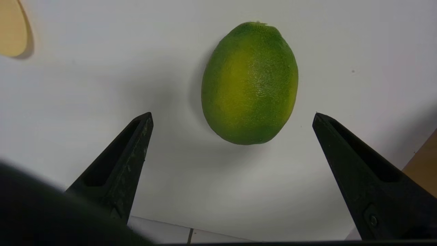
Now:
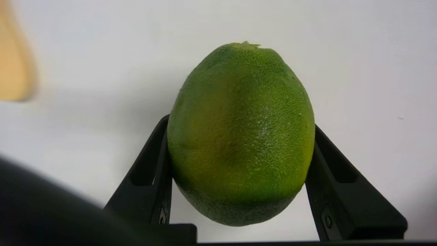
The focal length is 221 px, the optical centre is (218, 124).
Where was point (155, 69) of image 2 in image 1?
[139, 21]
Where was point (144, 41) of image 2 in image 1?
out of view
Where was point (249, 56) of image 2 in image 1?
moved
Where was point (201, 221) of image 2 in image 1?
[187, 166]
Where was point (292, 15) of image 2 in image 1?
out of view
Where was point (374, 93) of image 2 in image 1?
[333, 42]
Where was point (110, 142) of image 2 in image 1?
[101, 94]
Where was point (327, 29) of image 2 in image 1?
out of view
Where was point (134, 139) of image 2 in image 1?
[123, 90]
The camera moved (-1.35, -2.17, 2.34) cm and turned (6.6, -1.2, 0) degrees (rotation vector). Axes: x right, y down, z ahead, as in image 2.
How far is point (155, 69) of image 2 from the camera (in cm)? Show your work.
In image 1: (139, 21)
Lens distortion: small
Without the rotation = (139, 21) rotated by (-6.6, 1.2, 0) degrees = (148, 51)
Shift in y = 51 - 69 = -18 px
Pixels from centre = 51 - 124 = -73 px
Depth = (focal length * move down - pixels from centre * move ahead) / shift = (221 * (-2.17) - (-73) * 2.34) / (-18) = (-479.57 - (-170.82)) / (-18) = -308.75 / (-18) = 17.2 cm
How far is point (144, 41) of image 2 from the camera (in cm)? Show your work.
In image 1: out of view, so can't triangulate
Estimated depth ≈ 15.6 cm
